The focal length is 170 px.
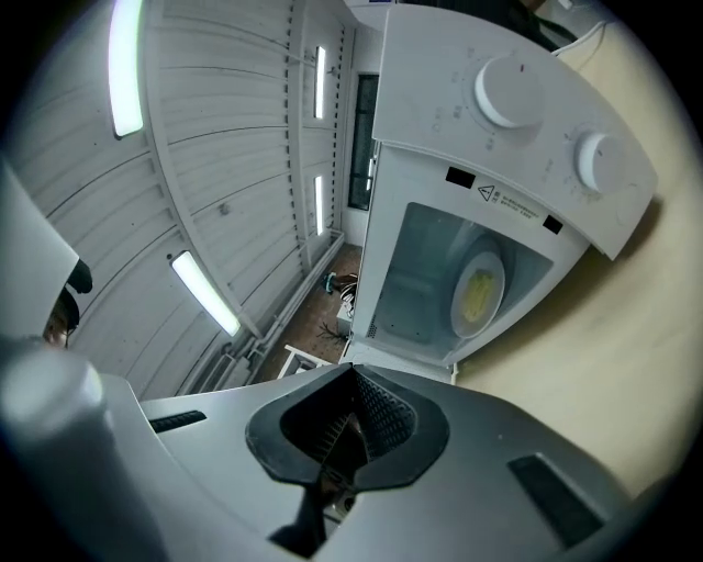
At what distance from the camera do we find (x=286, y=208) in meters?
2.669

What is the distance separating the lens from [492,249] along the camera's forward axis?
0.766 feet

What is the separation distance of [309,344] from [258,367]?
0.889 meters

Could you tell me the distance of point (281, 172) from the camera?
230.3 centimetres

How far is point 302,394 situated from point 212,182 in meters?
2.289

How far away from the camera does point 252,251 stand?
221.4cm

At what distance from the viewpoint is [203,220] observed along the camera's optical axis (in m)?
1.396

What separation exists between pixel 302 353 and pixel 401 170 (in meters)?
2.403

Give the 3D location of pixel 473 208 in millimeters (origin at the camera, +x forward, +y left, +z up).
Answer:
(121, -108, 64)

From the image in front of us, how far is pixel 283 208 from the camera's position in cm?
262.7

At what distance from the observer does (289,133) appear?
2.030 meters

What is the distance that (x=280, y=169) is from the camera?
7.392 ft

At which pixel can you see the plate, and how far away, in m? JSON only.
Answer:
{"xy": [480, 290], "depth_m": 0.236}

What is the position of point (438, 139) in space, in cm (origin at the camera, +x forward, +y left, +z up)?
(7.4, -5.1, 8.3)

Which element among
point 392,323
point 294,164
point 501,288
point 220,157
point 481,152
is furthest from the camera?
point 294,164

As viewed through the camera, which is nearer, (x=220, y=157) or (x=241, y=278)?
(x=220, y=157)

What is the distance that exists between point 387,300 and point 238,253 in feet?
7.491

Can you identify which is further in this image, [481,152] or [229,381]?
[229,381]
